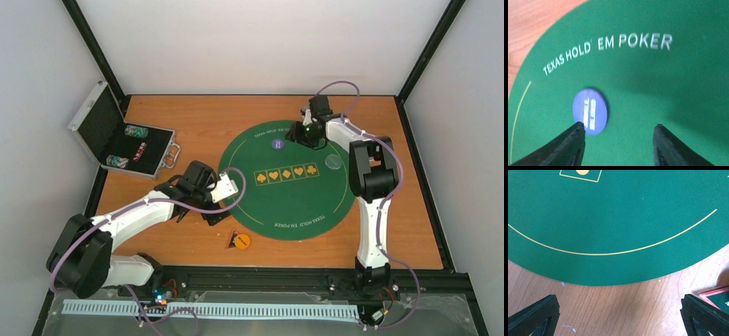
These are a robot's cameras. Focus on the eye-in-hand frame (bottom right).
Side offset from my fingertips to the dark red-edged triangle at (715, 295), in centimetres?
9.8 centimetres to the right.
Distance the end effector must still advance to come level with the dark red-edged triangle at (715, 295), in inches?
The dark red-edged triangle at (715, 295) is 1.4 inches ahead.
